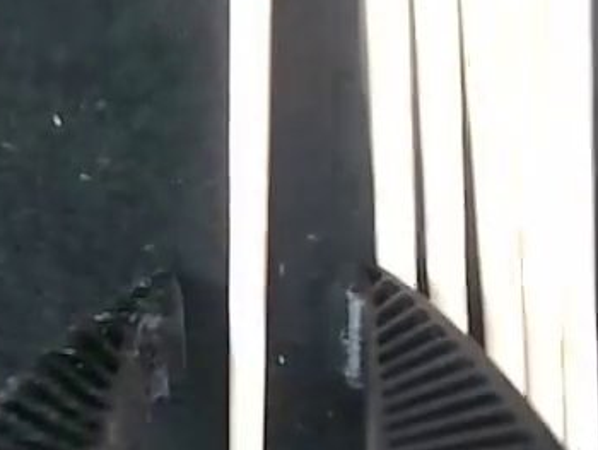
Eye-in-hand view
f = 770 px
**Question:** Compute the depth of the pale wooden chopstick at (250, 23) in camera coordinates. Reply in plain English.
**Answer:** About 11.3 centimetres from the camera.

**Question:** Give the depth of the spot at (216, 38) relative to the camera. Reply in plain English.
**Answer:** 11.3 centimetres from the camera.

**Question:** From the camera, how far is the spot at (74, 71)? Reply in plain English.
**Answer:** It's about 11.3 centimetres away.

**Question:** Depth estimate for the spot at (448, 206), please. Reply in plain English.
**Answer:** The spot at (448, 206) sits about 13.0 centimetres away.

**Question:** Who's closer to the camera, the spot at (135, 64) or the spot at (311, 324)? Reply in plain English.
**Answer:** The spot at (135, 64) is in front.

